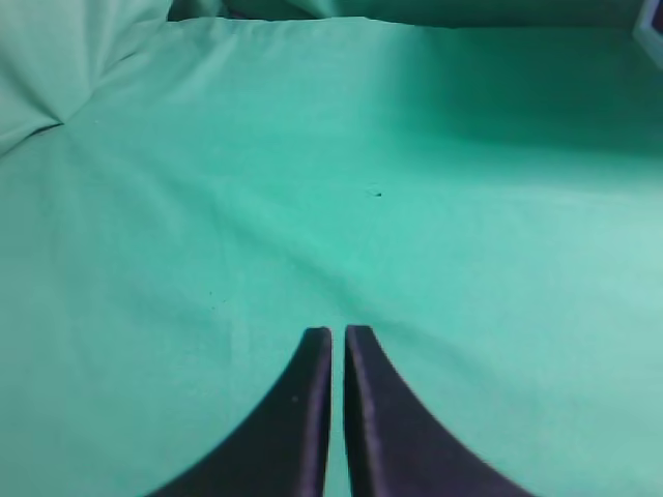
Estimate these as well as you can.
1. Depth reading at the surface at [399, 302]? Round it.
30 cm
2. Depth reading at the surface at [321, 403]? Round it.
8 cm
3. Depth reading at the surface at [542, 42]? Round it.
62 cm
